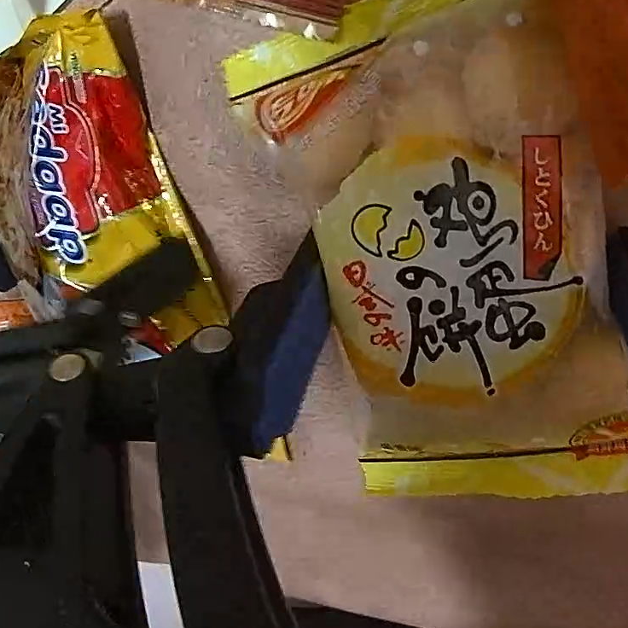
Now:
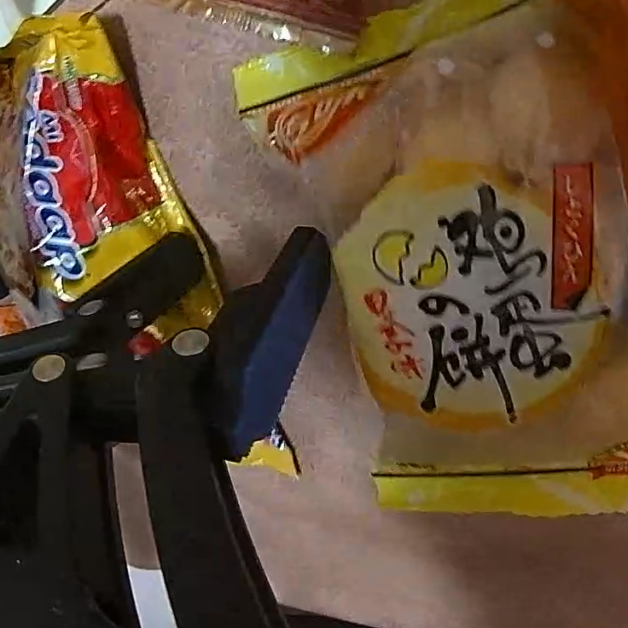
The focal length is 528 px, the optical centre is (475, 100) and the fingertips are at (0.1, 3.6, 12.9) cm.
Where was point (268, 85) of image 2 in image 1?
[256, 74]
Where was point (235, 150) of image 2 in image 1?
[229, 137]
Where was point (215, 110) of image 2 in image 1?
[213, 100]
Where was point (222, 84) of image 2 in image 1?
[218, 74]
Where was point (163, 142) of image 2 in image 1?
[162, 134]
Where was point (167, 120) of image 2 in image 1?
[167, 112]
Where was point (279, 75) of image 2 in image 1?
[267, 64]
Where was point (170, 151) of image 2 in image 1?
[168, 142]
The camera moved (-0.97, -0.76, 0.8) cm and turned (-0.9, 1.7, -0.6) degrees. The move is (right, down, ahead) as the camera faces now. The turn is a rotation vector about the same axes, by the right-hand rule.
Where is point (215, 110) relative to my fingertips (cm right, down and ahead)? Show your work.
In image 1: (213, 100)
Lens distortion: noticeable, but triangulation still works here
Corrected for the turn = (213, 100) rotated by (0.9, -1.7, 0.6) degrees = (193, 89)
Parallax in x = 193 - 215 = -22 px
Pixels from centre = 193 - 475 = -282 px
Depth = (focal length × move right - pixels from centre × move ahead) / parallax = (528 × (-0.97) - (-282) × 0.8) / (-22) = (-512.16 - (-225.6)) / (-22) = -286.56 / (-22) = 13.0 cm
Right of the camera ≈ -7.0 cm
Down from the camera ≈ 0.3 cm
From the fingertips = (right, down, depth) - fingertips = (-7.0, 0.3, 13.0) - (0.1, 3.6, 12.9) = (-7.1, -3.3, 0.1) cm
Between the fingers? no
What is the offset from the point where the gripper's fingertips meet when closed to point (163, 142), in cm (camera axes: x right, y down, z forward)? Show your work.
In image 1: (162, 134)
Lens distortion: too large to triangulate
Estimated depth ≈ 14.0 cm
Right of the camera ≈ -9.5 cm
Down from the camera ≈ 1.3 cm
From the fingertips = (right, down, depth) - fingertips = (-9.5, 1.3, 14.0) - (0.1, 3.6, 12.9) = (-9.6, -2.3, 1.1) cm
Between the fingers? no
